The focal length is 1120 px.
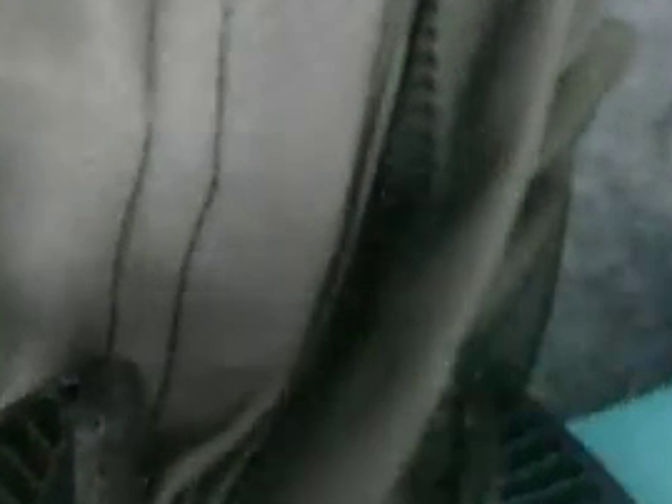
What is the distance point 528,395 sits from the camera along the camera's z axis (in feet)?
0.42

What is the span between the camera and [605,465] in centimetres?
10.8

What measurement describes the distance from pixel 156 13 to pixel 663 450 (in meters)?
0.06

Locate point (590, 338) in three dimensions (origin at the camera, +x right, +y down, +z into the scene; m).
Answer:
(0.028, 0.010, 0.130)

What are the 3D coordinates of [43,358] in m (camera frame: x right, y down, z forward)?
(-0.031, 0.011, 0.116)

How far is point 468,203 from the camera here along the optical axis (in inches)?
4.41

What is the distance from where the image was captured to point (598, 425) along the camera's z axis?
0.11m

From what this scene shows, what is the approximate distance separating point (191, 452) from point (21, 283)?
25 mm

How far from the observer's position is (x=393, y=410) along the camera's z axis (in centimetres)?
11.3

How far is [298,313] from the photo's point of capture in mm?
116

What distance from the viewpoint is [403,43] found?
10.9 cm

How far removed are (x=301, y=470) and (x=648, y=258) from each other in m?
0.04

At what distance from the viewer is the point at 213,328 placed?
116mm

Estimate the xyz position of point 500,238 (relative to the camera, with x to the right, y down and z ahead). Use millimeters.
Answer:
(16, -1, 112)

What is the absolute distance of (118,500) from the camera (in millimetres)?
119

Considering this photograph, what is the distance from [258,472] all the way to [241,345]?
14 millimetres
